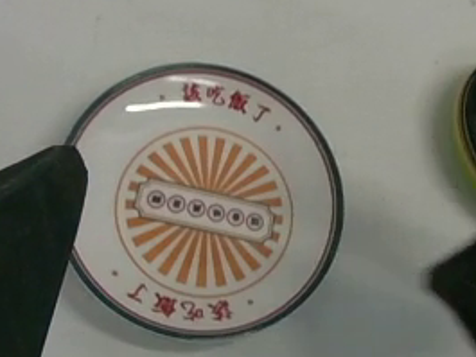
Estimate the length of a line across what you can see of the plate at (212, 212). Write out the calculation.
Physical span ≈ 17.9 cm
Opposite edges: (201, 66), (212, 336)
Span in pixels = √((212 - 201)² + (336 - 66)²) = 270 px
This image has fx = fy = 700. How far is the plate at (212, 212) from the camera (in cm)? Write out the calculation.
Depth = focal length × physical span / span in pixels = 700 × 17.9 / 270 = 46.4 cm
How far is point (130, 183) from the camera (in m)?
0.440
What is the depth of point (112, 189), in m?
0.435
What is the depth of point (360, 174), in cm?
49.7
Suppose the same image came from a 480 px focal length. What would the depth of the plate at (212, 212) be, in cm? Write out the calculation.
Depth = focal length × physical span / span in pixels = 480 × 17.9 / 270 = 31.8 cm
